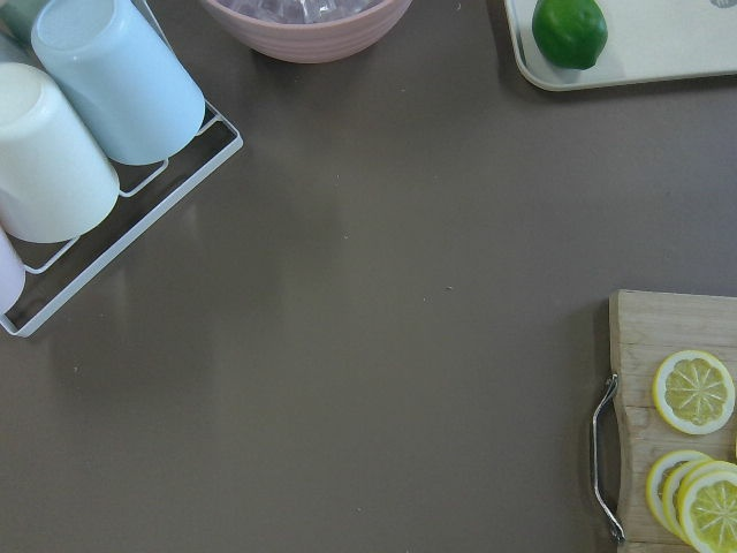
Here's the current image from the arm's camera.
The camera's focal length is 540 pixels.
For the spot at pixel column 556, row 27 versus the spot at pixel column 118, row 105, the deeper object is the spot at pixel column 556, row 27.
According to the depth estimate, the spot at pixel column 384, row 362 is 15.6 inches from the camera.
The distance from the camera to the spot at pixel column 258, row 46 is 15.4 inches.
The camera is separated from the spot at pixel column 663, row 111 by 17.7 inches.
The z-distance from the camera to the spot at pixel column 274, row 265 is 16.2 inches.
